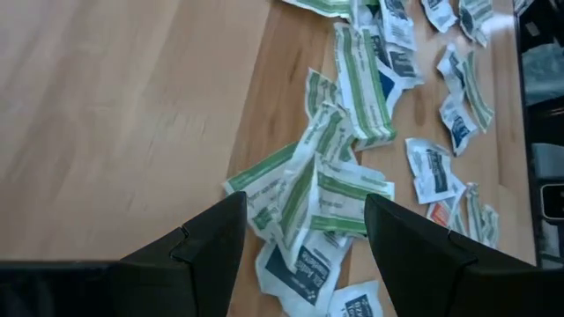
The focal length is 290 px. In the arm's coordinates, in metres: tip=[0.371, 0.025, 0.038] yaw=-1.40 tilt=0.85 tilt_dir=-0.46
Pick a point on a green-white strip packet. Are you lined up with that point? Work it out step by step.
Green-white strip packet: at (482, 111)
Going straight down, the gripper lands at: (268, 217)
Offset right in the image ~ 0.270 m
Offset up in the image ~ 0.130 m
Image right, in the arm's axes = (cos(yaw), sin(yaw)) = (cos(-1.40), sin(-1.40)) = (0.170, -0.985)
Image up, in the arm's axes = (-sin(yaw), cos(yaw)) = (0.985, 0.170)
Move = offset right * image right + offset up * image up = 0.270 * (0.170, -0.985) + 0.130 * (0.985, 0.170) = (0.174, -0.244) m
Target = tip + move = (0.371, 0.025) + (0.174, -0.244) = (0.545, -0.219) m
Length of the move = sqrt(0.174**2 + (-0.244)**2) = 0.300 m
Lined up (within 0.02 m)? 0.300 >= 0.02, so no
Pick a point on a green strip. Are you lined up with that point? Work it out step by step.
Green strip: at (249, 175)
Going straight down, the gripper lands at: (268, 217)
Offset right in the image ~ -0.010 m
Offset up in the image ~ 0.019 m
Image right, in the arm's axes = (cos(yaw), sin(yaw)) = (cos(-1.40), sin(-1.40)) = (0.170, -0.985)
Image up, in the arm's axes = (-sin(yaw), cos(yaw)) = (0.985, 0.170)
Move = offset right * image right + offset up * image up = -0.010 * (0.170, -0.985) + 0.019 * (0.985, 0.170) = (0.017, 0.013) m
Target = tip + move = (0.371, 0.025) + (0.017, 0.013) = (0.388, 0.038) m
Length of the move = sqrt(0.017**2 + 0.013**2) = 0.021 m
Lined up (within 0.02 m)? 0.021 >= 0.02, so no
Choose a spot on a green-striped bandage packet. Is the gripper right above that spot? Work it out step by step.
Green-striped bandage packet: at (355, 58)
Going straight down, the gripper lands at: (268, 217)
Offset right in the image ~ 0.061 m
Offset up in the image ~ 0.109 m
Image right, in the arm's axes = (cos(yaw), sin(yaw)) = (cos(-1.40), sin(-1.40)) = (0.170, -0.985)
Image up, in the arm's axes = (-sin(yaw), cos(yaw)) = (0.985, 0.170)
Move = offset right * image right + offset up * image up = 0.061 * (0.170, -0.985) + 0.109 * (0.985, 0.170) = (0.118, -0.042) m
Target = tip + move = (0.371, 0.025) + (0.118, -0.042) = (0.489, -0.017) m
Length of the move = sqrt(0.118**2 + (-0.042)**2) = 0.125 m
Lined up (within 0.02 m)? 0.125 >= 0.02, so no
